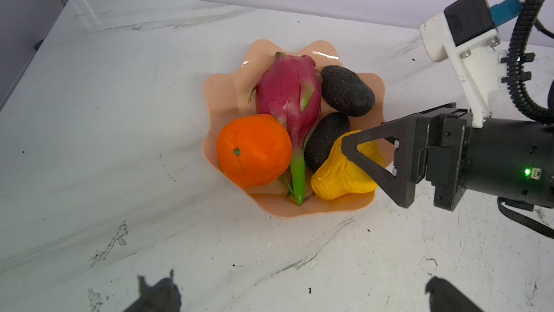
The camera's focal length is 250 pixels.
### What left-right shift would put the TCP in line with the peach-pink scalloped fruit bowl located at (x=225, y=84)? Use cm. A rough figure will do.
11 centimeters left

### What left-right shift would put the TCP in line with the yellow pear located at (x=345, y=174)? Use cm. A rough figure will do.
4 centimeters right

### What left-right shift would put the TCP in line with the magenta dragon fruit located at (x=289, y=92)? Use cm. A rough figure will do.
2 centimeters left

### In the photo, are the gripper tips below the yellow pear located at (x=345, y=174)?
yes

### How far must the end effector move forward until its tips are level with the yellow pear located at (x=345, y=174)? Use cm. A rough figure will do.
about 14 centimeters

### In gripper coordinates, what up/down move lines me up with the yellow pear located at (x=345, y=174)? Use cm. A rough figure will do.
4 centimeters down

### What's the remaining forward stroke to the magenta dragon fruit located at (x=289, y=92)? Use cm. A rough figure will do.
about 23 centimeters

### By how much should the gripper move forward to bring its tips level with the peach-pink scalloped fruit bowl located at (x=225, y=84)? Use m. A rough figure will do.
about 0.27 meters

